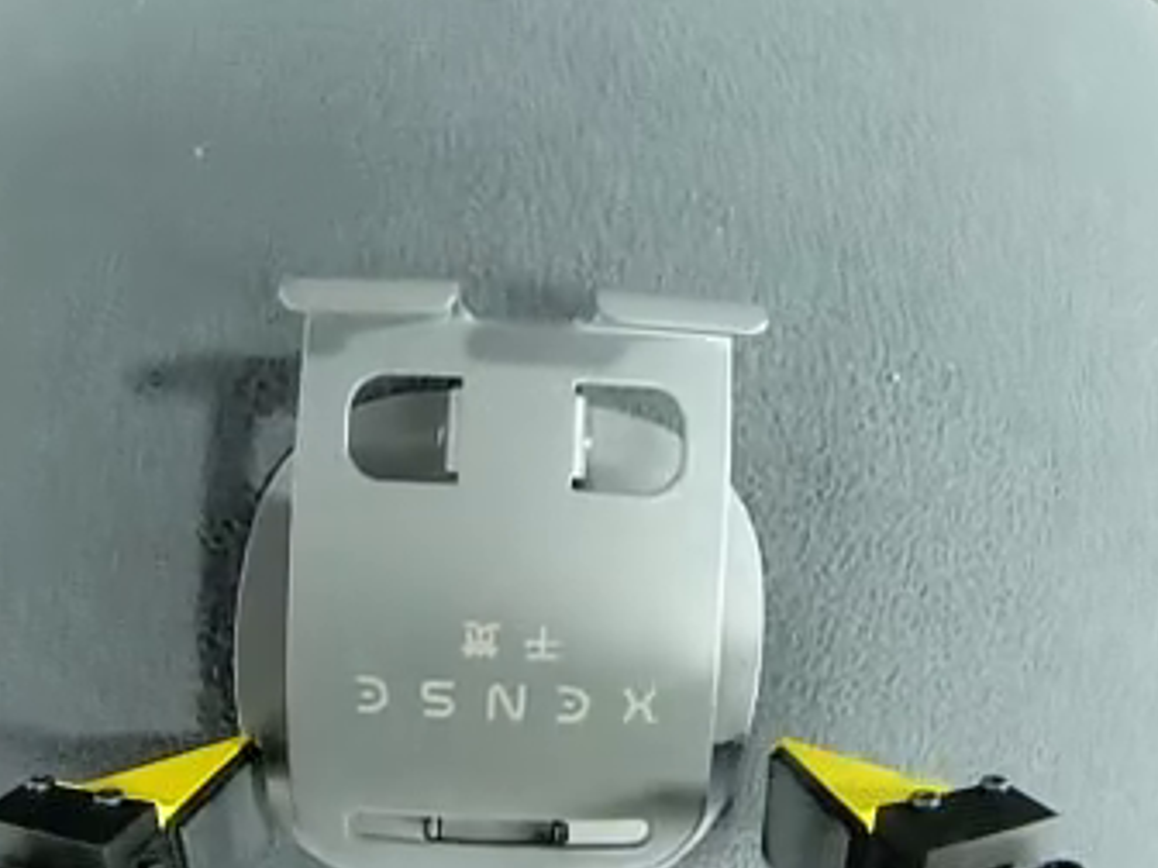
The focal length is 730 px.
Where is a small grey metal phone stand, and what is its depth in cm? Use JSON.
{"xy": [501, 594], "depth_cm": 9.4}
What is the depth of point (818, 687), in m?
0.114
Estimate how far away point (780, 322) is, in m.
0.115
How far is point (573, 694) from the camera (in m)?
0.094
